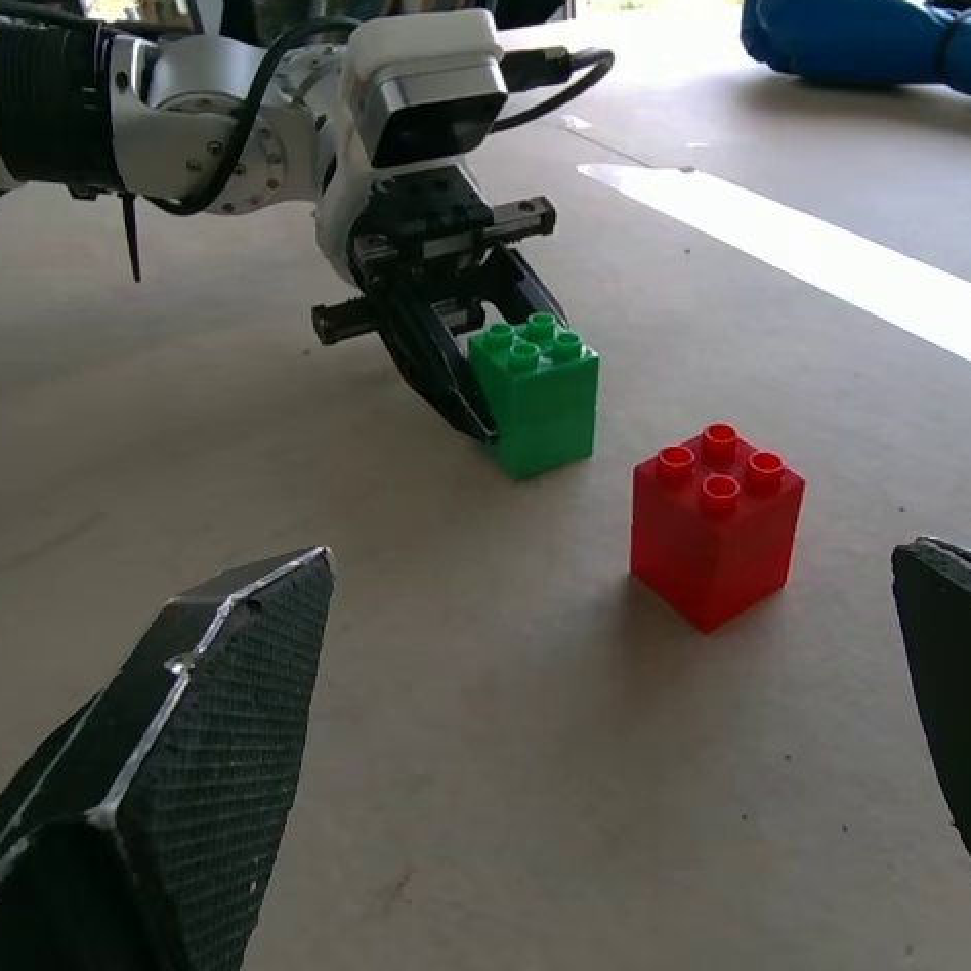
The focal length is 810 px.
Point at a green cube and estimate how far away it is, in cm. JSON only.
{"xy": [539, 371], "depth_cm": 23.7}
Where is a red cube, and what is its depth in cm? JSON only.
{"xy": [715, 500], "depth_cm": 18.6}
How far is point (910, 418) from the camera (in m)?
0.271
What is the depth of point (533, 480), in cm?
25.6
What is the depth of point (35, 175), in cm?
30.8
